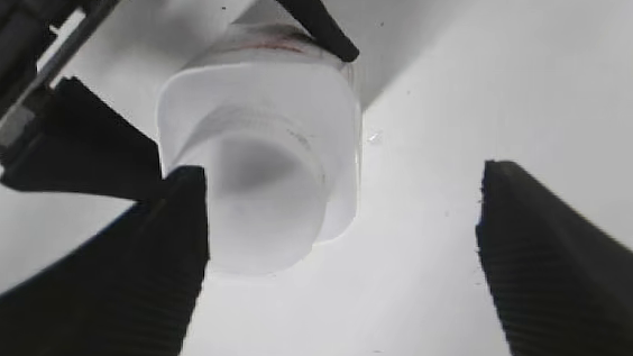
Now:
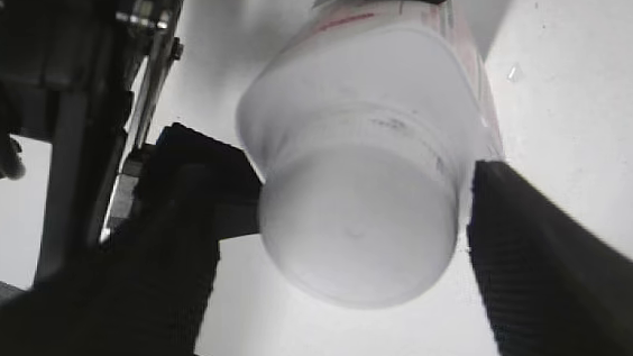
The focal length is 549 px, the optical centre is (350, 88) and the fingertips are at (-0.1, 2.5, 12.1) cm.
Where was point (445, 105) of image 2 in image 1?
[337, 136]
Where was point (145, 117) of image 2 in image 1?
[64, 62]
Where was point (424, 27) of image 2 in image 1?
[340, 76]
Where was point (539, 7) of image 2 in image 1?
[410, 94]
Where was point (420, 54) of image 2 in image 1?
[333, 91]
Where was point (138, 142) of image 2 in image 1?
[47, 82]
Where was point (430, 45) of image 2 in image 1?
[341, 91]
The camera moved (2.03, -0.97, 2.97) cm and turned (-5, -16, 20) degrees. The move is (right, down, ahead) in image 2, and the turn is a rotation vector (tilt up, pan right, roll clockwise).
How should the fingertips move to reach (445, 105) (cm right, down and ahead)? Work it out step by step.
Match in image 1: (337, 136)
Lens distortion: small
Without the rotation = (337, 136) rotated by (5, 16, -20) degrees = (500, 64)
Shift in x = 500 − 445 = 55 px
Pixels from centre = 500 − 350 = 150 px
Depth = (focal length × move right − pixels from centre × move ahead) / shift = (549 × 2.03 − 150 × 2.97) / 55 = (1114.47 − 445.5) / 55 = 668.97 / 55 = 12.2 cm
Right of the camera = (x − centre x) × depth / focal length = (445 − 350) × 12.2 / 549 = 2.1 cm
Down from the camera = (y − centre y) × depth / focal length = (105 − 88) × 12.2 / 549 = 0.4 cm
Offset = (right, down, depth) − fingertips = (2.1, 0.4, 12.2) − (-0.1, 2.5, 12.1) = (2.2, -2.1, 0.1) cm
If I closed now, would that point be between the fingertips? no
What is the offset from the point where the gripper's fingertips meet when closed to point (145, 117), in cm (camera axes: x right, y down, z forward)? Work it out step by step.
Match in image 1: (64, 62)
Lens distortion: small
Without the rotation = (64, 62) rotated by (5, 16, -20) degrees = (235, 84)
Shift in x = 235 − 145 = 90 px
Pixels from centre = 235 − 350 = -115 px
Depth = (focal length × move right − pixels from centre × move ahead) / shift = (549 × 2.03 − (-115) × 2.97) / 90 = (1114.47 − (-341.55)) / 90 = 1456.02 / 90 = 16.2 cm
Right of the camera = (x − centre x) × depth / focal length = (145 − 350) × 16.2 / 549 = -6.0 cm
Down from the camera = (y − centre y) × depth / focal length = (117 − 88) × 16.2 / 549 = 0.9 cm
Offset = (right, down, depth) − fingertips = (-6.0, 0.9, 16.2) − (-0.1, 2.5, 12.1) = (-5.9, -1.6, 4.1) cm
If I closed now, would that point be between the fingertips? no
